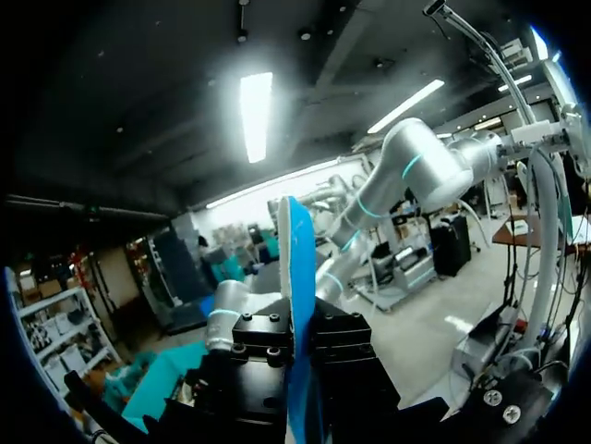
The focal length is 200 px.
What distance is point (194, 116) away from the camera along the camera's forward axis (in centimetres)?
226.1

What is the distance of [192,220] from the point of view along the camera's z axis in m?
5.270

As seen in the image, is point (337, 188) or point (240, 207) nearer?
point (337, 188)

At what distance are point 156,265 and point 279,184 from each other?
12.888ft

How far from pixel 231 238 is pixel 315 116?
13.087 ft

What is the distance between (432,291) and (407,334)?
61.7 centimetres

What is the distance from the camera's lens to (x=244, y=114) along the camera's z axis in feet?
6.180

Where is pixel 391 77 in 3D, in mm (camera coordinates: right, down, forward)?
(1572, -2599, 2364)

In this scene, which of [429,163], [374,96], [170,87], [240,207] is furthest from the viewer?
[240,207]

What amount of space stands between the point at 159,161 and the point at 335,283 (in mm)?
4207

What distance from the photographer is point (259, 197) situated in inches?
217.16

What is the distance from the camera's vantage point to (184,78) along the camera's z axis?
1.453m

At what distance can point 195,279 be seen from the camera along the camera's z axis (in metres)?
1.555

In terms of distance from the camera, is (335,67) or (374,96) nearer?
(335,67)

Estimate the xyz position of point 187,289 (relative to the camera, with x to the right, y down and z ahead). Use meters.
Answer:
(-1.060, 0.584, 1.542)

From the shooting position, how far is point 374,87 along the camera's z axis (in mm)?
2636

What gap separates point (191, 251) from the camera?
161.9 cm
